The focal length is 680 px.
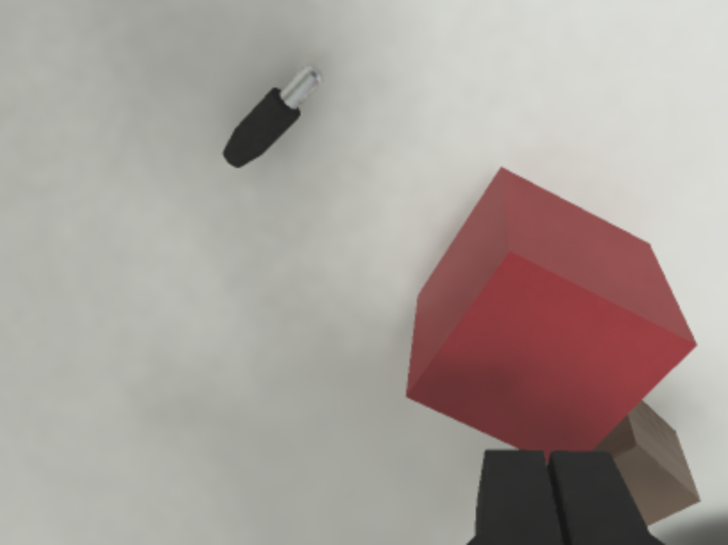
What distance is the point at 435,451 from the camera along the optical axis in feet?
0.73

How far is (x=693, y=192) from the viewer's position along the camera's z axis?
16.8cm

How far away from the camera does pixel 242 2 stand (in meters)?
0.16

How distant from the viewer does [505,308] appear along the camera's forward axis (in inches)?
5.51

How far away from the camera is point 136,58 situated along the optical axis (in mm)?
169

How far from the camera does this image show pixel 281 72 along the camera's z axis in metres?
0.17

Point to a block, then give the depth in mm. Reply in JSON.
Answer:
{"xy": [542, 322], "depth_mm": 141}

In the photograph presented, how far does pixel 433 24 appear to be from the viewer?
15.6 centimetres

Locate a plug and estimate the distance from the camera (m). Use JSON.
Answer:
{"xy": [270, 118], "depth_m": 0.163}

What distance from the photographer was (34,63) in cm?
17.3

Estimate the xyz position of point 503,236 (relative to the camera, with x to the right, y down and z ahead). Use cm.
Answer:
(2.9, -0.7, 14.1)

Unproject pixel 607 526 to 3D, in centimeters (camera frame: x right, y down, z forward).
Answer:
(3.3, 3.4, 9.0)
